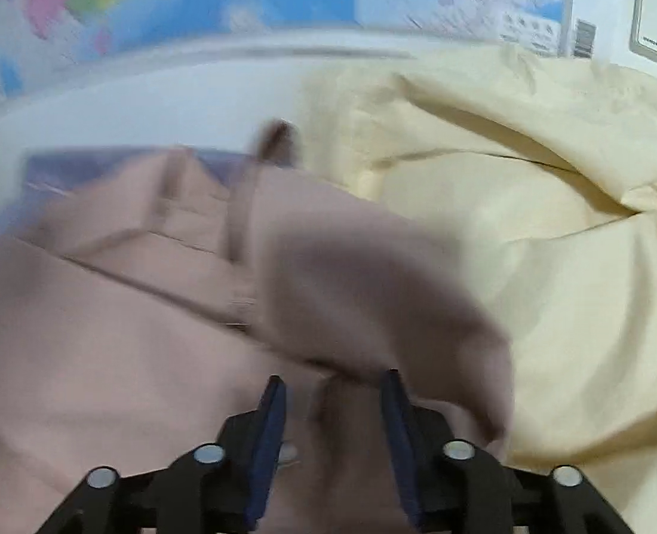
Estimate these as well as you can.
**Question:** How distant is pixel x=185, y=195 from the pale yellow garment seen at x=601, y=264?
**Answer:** ~29.9 centimetres

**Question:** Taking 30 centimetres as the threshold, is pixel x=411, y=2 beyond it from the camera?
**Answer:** Nope

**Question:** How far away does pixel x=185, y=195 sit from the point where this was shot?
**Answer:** ~29.6 centimetres

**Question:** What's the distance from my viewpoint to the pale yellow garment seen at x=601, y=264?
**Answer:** ~12.8 centimetres

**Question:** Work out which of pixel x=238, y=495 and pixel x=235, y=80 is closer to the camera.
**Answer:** Pixel x=238, y=495

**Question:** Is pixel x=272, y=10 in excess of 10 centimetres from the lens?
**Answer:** Yep

